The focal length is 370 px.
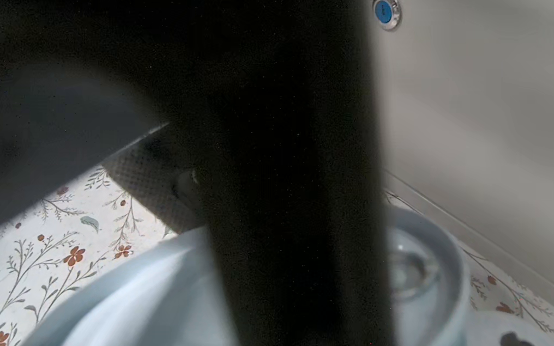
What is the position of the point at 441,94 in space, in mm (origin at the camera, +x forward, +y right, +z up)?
(255, 122, 55)

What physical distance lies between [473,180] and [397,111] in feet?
0.267

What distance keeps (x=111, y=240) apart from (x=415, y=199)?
29.7 centimetres

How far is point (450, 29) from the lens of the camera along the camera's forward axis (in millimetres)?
224

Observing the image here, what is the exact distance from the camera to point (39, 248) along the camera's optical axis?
0.395 m

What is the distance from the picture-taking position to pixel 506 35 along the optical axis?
0.195 m

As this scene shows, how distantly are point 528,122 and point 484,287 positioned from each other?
5.48 inches

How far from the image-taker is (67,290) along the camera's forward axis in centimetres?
35.4

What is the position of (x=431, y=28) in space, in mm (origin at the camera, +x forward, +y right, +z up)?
(235, 106, 93)

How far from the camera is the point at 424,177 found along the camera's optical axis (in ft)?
1.037

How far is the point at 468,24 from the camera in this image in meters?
0.212

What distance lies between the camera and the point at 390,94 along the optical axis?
0.301 m

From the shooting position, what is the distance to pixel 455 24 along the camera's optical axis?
21.9 centimetres

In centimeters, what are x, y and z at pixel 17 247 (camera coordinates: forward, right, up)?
(40.0, -24.8, -6.7)

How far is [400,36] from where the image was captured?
26.0cm
